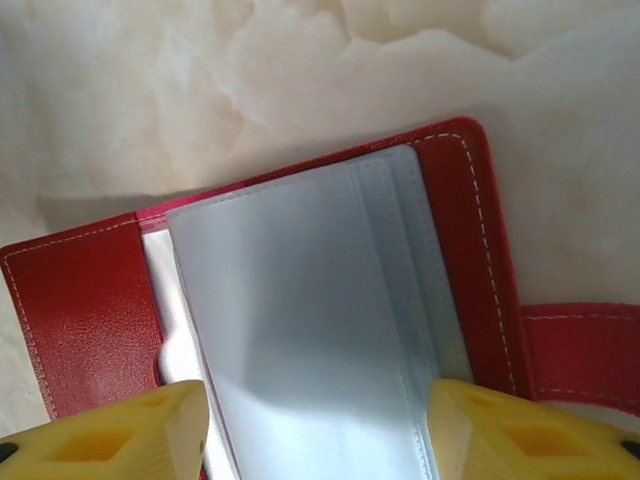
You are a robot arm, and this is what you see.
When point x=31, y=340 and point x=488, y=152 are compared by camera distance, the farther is point x=31, y=340.
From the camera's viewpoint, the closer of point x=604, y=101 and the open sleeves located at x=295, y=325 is point x=604, y=101.
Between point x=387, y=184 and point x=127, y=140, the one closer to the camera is point x=387, y=184.
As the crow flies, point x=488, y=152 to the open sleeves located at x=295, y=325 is 5.8 centimetres.
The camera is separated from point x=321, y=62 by 9.4 centimetres.
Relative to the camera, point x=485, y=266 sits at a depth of 8.4 centimetres.
